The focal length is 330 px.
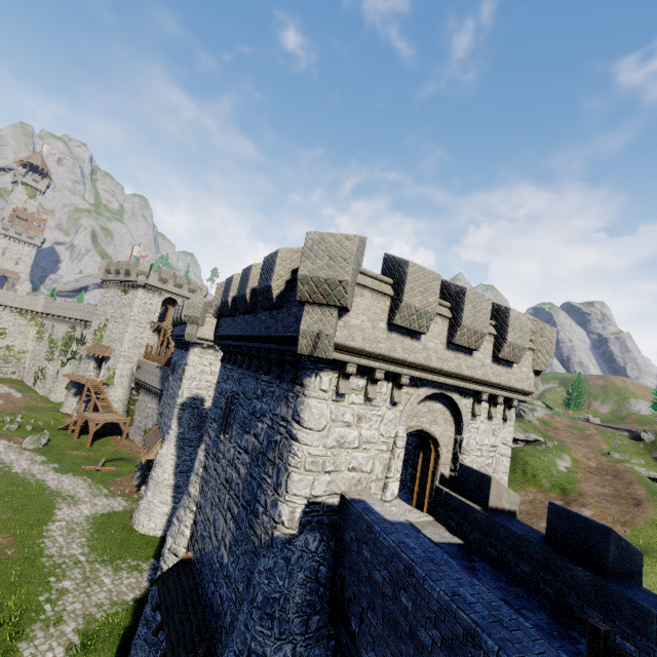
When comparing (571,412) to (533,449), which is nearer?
(533,449)

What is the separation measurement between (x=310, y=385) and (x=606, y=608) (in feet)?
24.6

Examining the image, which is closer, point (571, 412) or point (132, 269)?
point (132, 269)

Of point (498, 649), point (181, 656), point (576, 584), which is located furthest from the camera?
point (181, 656)

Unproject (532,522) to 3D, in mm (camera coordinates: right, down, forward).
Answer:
(19579, 18592, 31562)

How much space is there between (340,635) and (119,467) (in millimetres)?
34448

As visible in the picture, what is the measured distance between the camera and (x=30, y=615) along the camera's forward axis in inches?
601

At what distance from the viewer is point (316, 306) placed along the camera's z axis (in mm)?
8359

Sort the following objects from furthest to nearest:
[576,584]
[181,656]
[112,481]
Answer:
1. [112,481]
2. [181,656]
3. [576,584]

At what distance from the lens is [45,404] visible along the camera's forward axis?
168 feet

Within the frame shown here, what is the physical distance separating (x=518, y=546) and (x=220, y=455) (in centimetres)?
1060

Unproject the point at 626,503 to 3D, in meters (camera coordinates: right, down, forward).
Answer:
(31.57, 18.53, 34.78)

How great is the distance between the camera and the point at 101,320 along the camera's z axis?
4812 cm

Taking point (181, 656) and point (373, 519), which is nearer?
point (373, 519)

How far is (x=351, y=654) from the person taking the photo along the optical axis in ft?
23.6

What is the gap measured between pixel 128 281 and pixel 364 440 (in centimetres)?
4783

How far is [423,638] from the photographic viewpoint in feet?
17.7

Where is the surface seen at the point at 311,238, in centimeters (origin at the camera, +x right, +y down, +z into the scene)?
(-43, -229, 837)

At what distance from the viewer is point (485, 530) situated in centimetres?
918

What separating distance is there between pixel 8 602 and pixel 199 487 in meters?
10.8

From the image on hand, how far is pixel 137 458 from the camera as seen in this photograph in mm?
36281

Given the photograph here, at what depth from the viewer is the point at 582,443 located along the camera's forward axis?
5169 cm

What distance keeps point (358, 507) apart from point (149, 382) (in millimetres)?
40642
